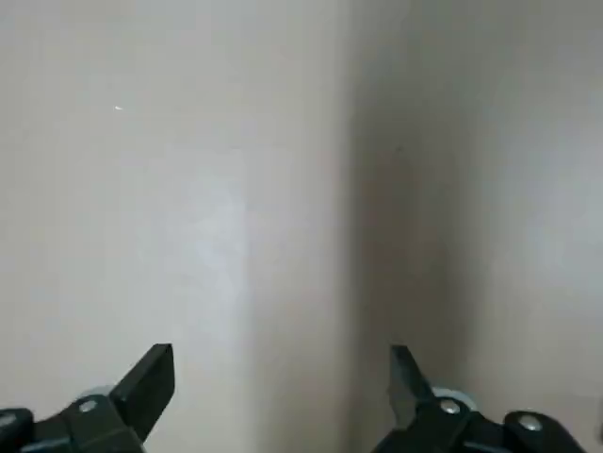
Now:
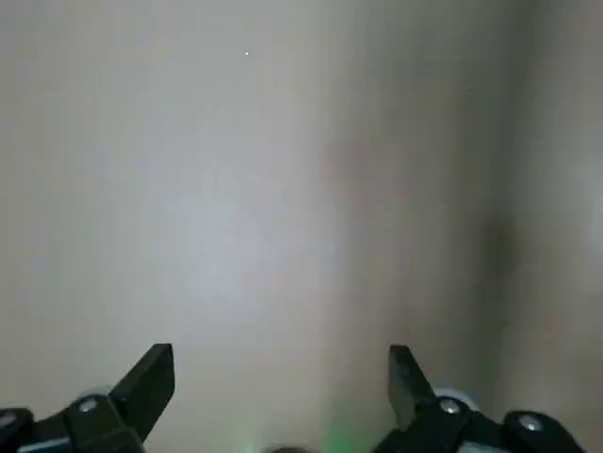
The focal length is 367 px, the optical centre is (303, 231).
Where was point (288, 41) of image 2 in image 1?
[153, 91]
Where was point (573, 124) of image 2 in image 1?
[507, 195]
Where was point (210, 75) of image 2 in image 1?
[64, 128]
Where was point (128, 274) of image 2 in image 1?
out of view
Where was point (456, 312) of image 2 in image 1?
[367, 410]
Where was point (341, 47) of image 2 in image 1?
[216, 98]
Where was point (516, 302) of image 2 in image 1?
hidden
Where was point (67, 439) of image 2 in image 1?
on the gripper
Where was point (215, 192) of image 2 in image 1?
[77, 261]
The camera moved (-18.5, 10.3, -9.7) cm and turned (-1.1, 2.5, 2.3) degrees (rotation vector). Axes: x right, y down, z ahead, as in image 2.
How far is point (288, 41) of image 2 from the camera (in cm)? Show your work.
Same point in image 1: (153, 91)
Lens distortion: small
Without the rotation = (153, 91) rotated by (1.1, -2.5, -2.3) degrees = (127, 87)
Parallax in x = 127 − 288 = -161 px
Pixels from centre = 127 − 303 = -176 px
Depth = (focal length × move right − pixels from centre × move ahead) / parallax = (367 × (-18.5) − (-176) × (-9.7)) / (-161) = (-6789.5 − 1707.2) / (-161) = -8496.7 / (-161) = 52.8 cm
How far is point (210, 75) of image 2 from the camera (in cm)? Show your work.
Same point in image 1: (64, 128)
Lens distortion: small
Without the rotation = (64, 128) rotated by (1.1, -2.5, -2.3) degrees = (35, 127)
Parallax in x = 35 − 210 = -175 px
Pixels from centre = 35 − 303 = -268 px
Depth = (focal length × move right − pixels from centre × move ahead) / parallax = (367 × (-18.5) − (-268) × (-9.7)) / (-175) = (-6789.5 − 2599.6) / (-175) = -9389.1 / (-175) = 53.7 cm
